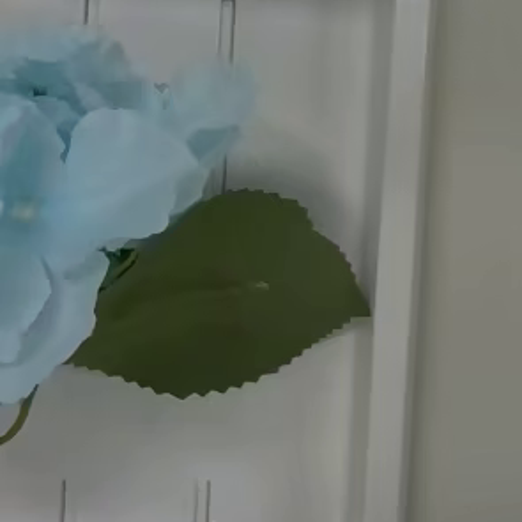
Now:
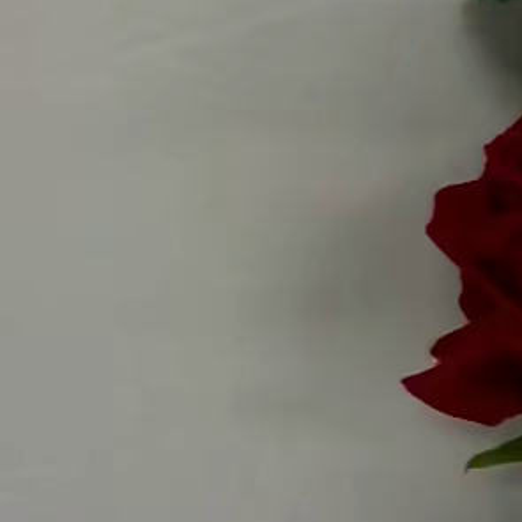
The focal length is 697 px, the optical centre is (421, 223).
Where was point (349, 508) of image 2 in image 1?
out of view
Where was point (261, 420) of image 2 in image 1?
out of view
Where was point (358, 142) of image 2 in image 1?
out of view
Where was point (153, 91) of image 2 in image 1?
out of view
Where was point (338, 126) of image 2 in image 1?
out of view
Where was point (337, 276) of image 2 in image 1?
out of view
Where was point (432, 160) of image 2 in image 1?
out of view
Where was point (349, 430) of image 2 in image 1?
out of view
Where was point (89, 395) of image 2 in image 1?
out of view
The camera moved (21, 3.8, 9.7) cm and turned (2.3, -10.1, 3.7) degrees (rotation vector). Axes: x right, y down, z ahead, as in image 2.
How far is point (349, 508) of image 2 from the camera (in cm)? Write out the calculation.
In image 1: out of view, so can't triangulate
Depth ≈ 17.0 cm
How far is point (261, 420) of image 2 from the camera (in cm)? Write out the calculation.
In image 1: out of view, so can't triangulate
Depth ≈ 17.1 cm
